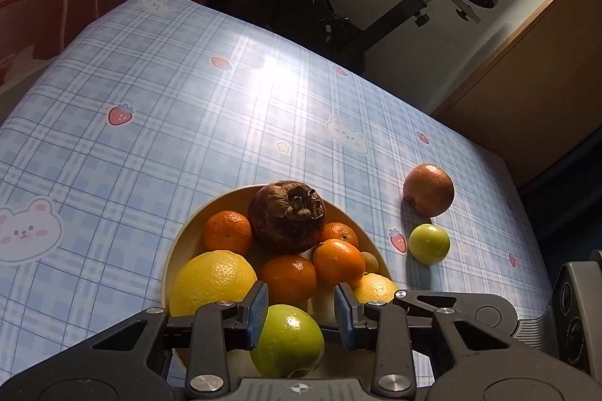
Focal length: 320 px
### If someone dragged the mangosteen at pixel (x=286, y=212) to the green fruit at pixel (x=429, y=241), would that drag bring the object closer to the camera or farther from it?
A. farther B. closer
A

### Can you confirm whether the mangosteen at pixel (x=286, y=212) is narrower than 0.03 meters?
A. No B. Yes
A

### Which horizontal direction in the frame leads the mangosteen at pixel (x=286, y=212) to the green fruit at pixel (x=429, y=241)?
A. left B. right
B

